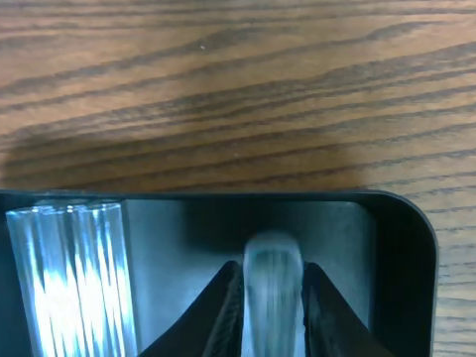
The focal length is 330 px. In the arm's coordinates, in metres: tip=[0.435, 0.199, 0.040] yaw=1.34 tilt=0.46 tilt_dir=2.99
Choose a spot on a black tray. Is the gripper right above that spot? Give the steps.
Black tray: pixel (346, 224)
Where the gripper would land: (275, 258)
Gap right in the image ≈ 0.032 m
Gap up in the image ≈ 0.009 m
Image right, in the arm's axes = (cos(yaw), sin(yaw)) = (cos(1.34), sin(1.34)) = (0.229, 0.973)
Image up, in the arm's axes = (-sin(yaw), cos(yaw)) = (-0.973, 0.229)
Move = gap right × image right + gap up × image up = 0.032 × (0.229, 0.973) + 0.009 × (-0.973, 0.229) = (-0.001, 0.033) m
Goal = tip + move = (0.435, 0.199) + (-0.001, 0.033) = (0.434, 0.232) m
Length of the move = √((-0.001)² + 0.033²) = 0.033 m
Lined up (within 0.02 m)? 0.033 ≥ 0.02, so no
